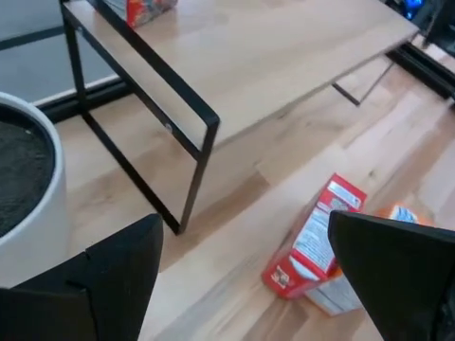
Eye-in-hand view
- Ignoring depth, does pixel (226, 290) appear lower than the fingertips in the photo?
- Yes.
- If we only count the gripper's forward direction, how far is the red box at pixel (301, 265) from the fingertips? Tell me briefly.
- Approx. 0.128 metres.
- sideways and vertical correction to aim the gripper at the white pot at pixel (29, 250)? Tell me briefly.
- 0.130 metres to the left and 0.058 metres down, roughly.
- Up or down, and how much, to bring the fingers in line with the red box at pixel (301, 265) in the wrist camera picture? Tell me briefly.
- It's 0.112 metres down.
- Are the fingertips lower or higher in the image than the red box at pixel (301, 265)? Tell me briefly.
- The fingertips are higher in the image.
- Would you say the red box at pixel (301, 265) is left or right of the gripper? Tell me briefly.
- My answer: right.
